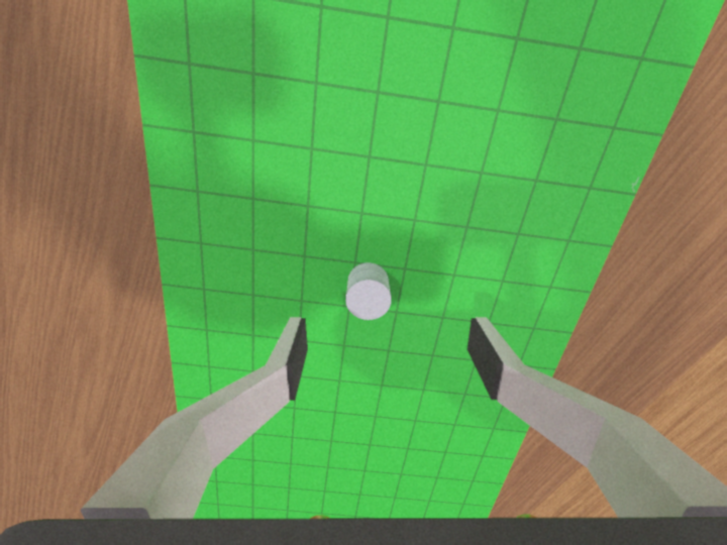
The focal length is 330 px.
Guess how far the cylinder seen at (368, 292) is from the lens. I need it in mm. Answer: 157 millimeters.
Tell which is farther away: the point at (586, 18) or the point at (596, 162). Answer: The point at (596, 162).
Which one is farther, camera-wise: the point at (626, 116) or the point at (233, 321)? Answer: The point at (233, 321).
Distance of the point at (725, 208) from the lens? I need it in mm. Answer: 162 millimeters.
